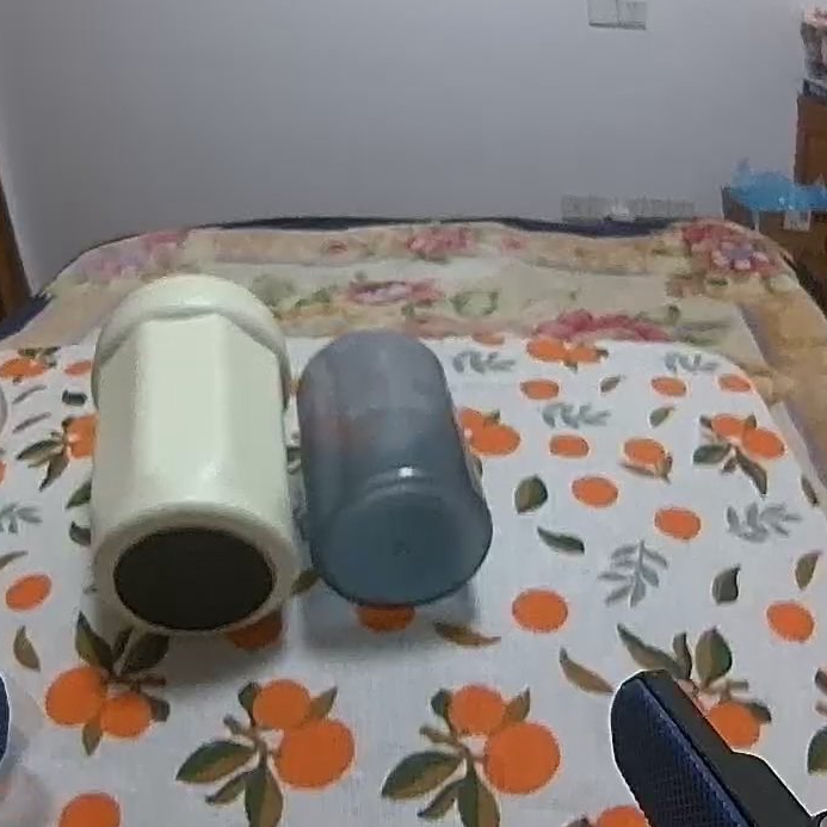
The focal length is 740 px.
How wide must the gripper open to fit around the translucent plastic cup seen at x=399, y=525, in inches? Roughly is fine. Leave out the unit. 2
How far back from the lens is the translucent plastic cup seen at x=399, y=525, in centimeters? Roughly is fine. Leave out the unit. 24
